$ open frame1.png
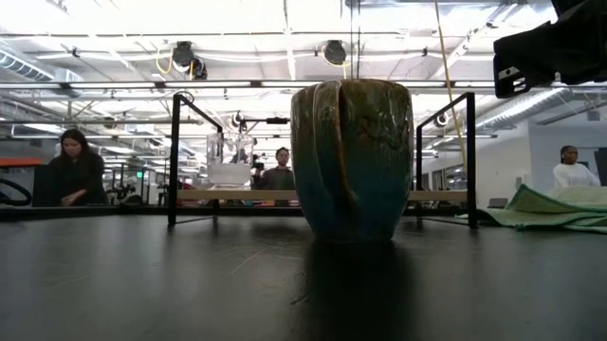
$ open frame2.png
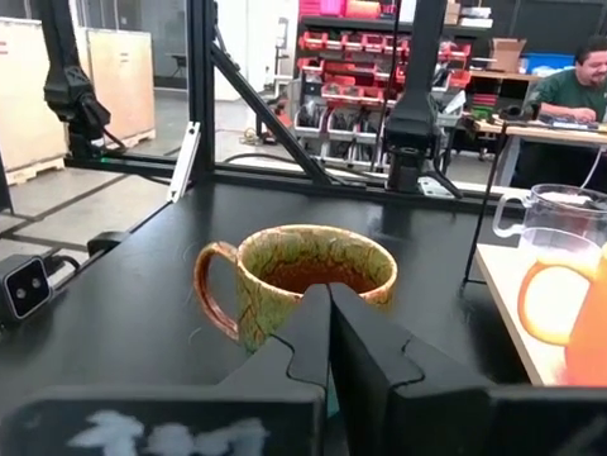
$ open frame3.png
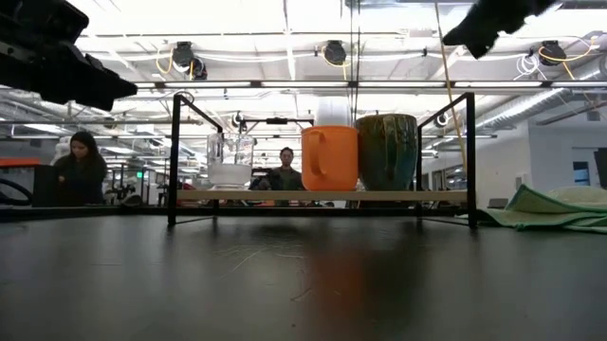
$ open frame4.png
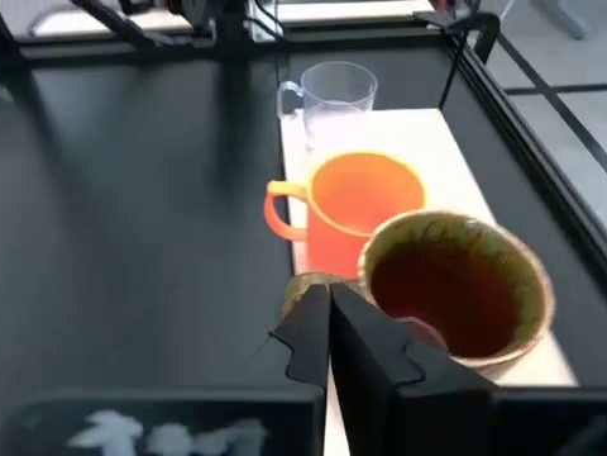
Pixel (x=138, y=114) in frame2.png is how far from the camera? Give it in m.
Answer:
3.56 m
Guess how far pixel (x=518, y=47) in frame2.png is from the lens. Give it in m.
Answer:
3.57 m
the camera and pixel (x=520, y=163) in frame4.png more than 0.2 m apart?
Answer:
yes
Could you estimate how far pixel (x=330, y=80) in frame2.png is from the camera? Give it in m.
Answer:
2.21 m
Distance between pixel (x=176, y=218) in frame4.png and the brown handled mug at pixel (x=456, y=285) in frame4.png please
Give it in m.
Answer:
0.30 m
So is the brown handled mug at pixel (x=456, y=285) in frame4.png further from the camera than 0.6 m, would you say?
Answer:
no
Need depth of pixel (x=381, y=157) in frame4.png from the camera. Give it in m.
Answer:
0.32 m
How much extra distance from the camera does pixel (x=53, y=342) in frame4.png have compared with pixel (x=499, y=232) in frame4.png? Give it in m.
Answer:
0.11 m
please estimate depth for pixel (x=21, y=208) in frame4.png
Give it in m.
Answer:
0.45 m
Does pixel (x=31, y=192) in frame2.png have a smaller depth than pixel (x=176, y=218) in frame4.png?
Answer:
no
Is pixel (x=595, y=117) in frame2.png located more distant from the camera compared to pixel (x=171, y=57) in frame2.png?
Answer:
no
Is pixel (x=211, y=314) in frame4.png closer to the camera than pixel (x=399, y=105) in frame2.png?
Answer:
yes
